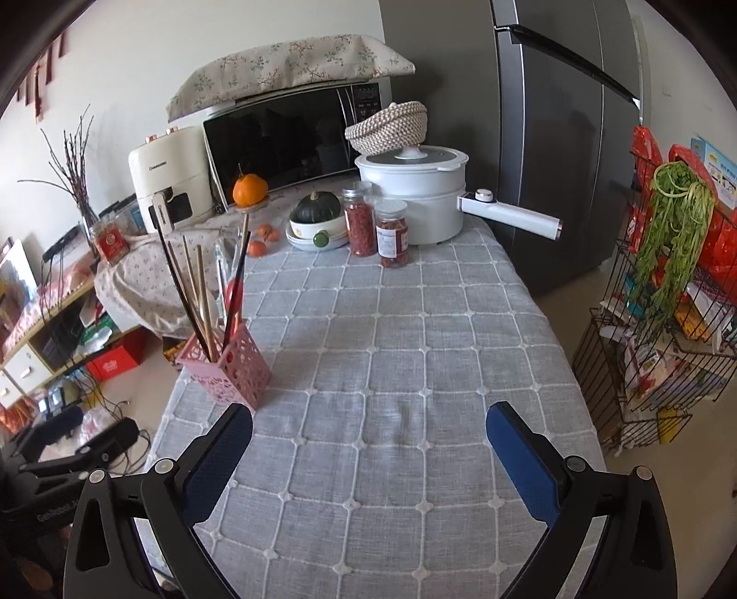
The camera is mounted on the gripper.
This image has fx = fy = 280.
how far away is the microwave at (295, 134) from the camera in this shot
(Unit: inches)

22.0 in

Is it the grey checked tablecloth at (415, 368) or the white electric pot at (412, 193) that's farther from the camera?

the white electric pot

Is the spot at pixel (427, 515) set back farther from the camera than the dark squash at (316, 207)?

no

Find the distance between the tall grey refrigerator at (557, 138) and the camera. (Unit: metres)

0.456 m

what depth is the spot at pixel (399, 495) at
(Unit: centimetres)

24.3 cm

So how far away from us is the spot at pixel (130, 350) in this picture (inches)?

31.4 in

